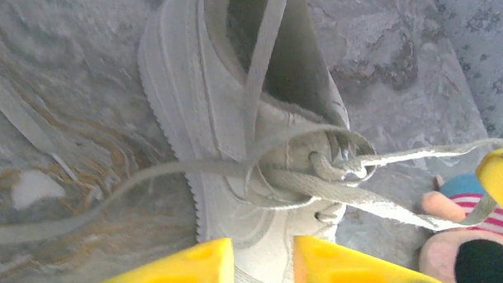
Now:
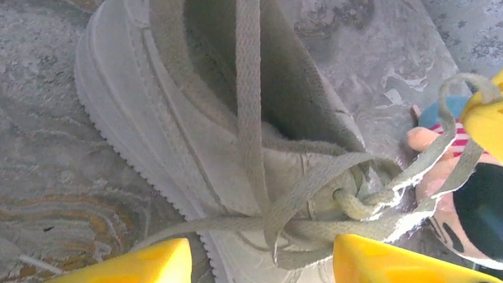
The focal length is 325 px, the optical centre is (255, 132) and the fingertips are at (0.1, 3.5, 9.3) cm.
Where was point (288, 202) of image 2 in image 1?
[268, 141]
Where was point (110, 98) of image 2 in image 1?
[160, 57]
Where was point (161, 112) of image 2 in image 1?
[193, 63]
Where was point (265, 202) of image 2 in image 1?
[251, 141]
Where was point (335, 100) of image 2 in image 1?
[336, 96]
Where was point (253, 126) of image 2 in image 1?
[257, 80]
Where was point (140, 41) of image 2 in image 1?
[194, 5]
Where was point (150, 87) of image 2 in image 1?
[191, 40]
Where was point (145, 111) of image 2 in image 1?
[183, 65]
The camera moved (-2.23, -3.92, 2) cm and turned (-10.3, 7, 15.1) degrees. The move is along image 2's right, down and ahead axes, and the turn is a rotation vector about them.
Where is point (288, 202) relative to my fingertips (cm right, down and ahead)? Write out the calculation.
Same point in image 1: (268, 141)
Lens distortion: small
With the camera's turn undone = (268, 141) rotated by (10.3, -7, -15.1) degrees = (223, 84)
Parallax in y = 84 - 202 = -118 px
Pixels from centre = 84 - 132 = -48 px
Depth = (focal length * move down - pixels from centre * move ahead) / parallax = (325 * (-3.92) - (-48) * 2) / (-118) = (-1274 - (-96)) / (-118) = -1178 / (-118) = 10.0 cm
Right of the camera = (x - centre x) * depth / focal length = (288 - 255) * 10.0 / 325 = 1.0 cm
Down from the camera = (y - centre y) * depth / focal length = (202 - 132) * 10.0 / 325 = 2.2 cm
Offset = (right, down, depth) - fingertips = (1.0, 2.2, 10.0) - (0.1, 3.5, 9.3) = (0.9, -1.3, 0.7) cm
Between the fingers? maybe
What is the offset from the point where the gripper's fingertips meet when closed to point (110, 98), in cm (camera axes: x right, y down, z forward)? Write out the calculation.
Same point in image 1: (160, 57)
Lens distortion: small
With the camera's turn undone = (160, 57) rotated by (10.3, -7, -15.1) degrees = (82, 24)
Parallax in y = 24 - 98 = -74 px
Pixels from centre = 24 - 132 = -108 px
Depth = (focal length * move down - pixels from centre * move ahead) / parallax = (325 * (-3.92) - (-108) * 2) / (-74) = (-1274 - (-216)) / (-74) = -1058 / (-74) = 14.3 cm
Right of the camera = (x - centre x) * depth / focal length = (110 - 255) * 14.3 / 325 = -6.4 cm
Down from the camera = (y - centre y) * depth / focal length = (98 - 132) * 14.3 / 325 = -1.5 cm
Offset = (right, down, depth) - fingertips = (-6.4, -1.5, 14.3) - (0.1, 3.5, 9.3) = (-6.5, -5.0, 5.0) cm
Between the fingers? no
